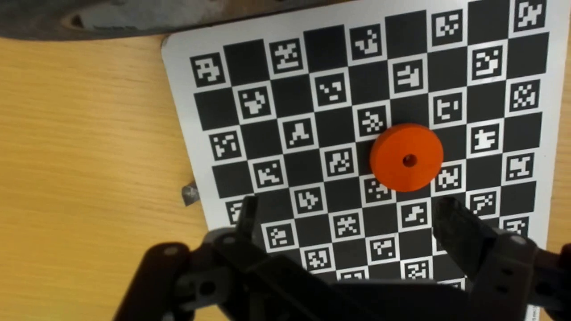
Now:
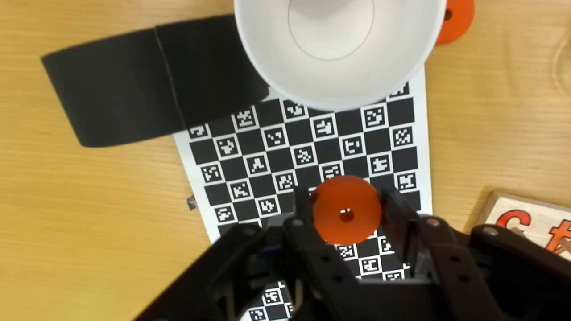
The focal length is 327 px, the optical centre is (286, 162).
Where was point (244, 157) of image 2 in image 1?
[280, 120]
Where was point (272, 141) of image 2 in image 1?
[326, 96]
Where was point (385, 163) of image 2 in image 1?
[492, 138]
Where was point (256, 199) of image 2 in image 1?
[291, 188]
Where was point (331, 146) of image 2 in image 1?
[415, 107]
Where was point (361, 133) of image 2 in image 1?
[463, 89]
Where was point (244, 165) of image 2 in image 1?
[278, 133]
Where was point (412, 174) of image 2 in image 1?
[529, 157]
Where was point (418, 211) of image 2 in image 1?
[529, 213]
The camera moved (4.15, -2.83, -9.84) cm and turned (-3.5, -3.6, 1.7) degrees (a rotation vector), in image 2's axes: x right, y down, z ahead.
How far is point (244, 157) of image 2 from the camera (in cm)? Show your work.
In image 1: (280, 120)
Lens distortion: small
Without the rotation = (280, 120) rotated by (3.5, 3.6, -1.7) degrees = (299, 99)
Parallax in y = 99 - 157 = -58 px
Pixels from centre = 99 - 162 = -63 px
Depth = (focal length * move down - pixels from centre * move ahead) / parallax = (327 * (-2.83) - (-63) * (-9.84)) / (-58) = (-925.41 - 619.92) / (-58) = -1545.33 / (-58) = 26.6 cm
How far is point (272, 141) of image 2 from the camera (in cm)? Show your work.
In image 1: (326, 96)
Lens distortion: small
Without the rotation = (326, 96) rotated by (3.5, 3.6, -1.7) degrees = (345, 73)
Parallax in x = 345 - 272 = 73 px
Pixels from centre = 345 - 286 = 59 px
Depth = (focal length * move right - pixels from centre * move ahead) / parallax = (327 * 4.15 - 59 * (-9.84)) / 73 = (1357.05 - (-580.56)) / 73 = 1937.61 / 73 = 26.5 cm
